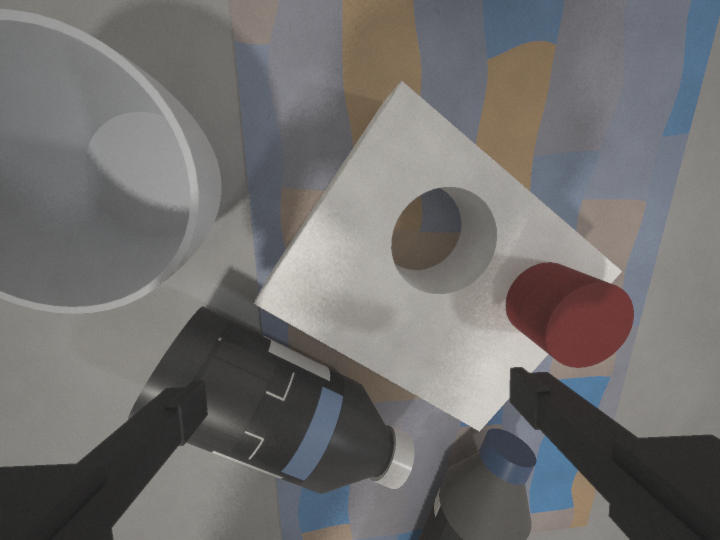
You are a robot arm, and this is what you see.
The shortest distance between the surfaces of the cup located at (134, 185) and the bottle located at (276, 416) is 24 millimetres.
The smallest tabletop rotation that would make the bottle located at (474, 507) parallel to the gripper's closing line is 73°.
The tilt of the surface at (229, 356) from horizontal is 59°.
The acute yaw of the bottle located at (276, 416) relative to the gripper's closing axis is 35°.
